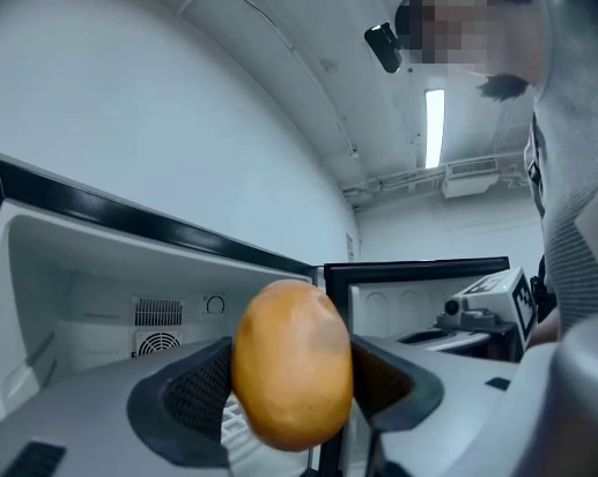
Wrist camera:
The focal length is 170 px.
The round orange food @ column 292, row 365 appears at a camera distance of 0.074 m.
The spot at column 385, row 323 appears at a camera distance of 0.264 m.
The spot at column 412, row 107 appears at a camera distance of 1.734 m.
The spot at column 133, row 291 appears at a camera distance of 0.213 m.
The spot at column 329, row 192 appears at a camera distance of 2.482 m.
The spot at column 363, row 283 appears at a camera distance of 0.285 m.
